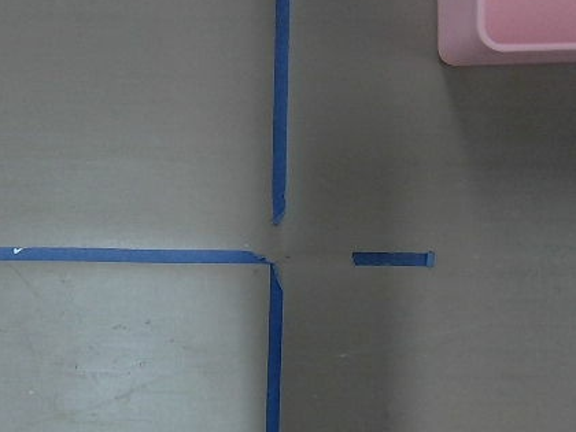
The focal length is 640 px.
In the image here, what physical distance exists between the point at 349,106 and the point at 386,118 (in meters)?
0.029

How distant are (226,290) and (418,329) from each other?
14.8 cm

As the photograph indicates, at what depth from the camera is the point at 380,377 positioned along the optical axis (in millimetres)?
486

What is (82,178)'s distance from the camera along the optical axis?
1.514ft

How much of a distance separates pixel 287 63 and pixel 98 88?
13.8 centimetres

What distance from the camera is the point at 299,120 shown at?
0.470 meters

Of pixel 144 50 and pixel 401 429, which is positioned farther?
pixel 401 429

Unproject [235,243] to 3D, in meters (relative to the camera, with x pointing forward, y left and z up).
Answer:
(0.472, 0.039, -0.020)

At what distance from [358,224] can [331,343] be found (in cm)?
9.3

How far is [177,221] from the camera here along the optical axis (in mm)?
468

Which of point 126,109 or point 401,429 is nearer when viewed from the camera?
point 126,109

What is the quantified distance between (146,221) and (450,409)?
273mm

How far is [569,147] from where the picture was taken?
19.07 inches

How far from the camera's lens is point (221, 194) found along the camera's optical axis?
46.9cm

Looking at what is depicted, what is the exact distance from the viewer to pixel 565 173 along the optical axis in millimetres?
485

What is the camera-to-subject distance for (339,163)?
1.554 ft

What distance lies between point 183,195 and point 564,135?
283 millimetres

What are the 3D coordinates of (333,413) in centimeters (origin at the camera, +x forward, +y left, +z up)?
(48.6, -3.5, -15.2)

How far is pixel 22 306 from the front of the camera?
0.464 meters

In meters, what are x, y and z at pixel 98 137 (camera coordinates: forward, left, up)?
(0.460, 0.139, 0.057)
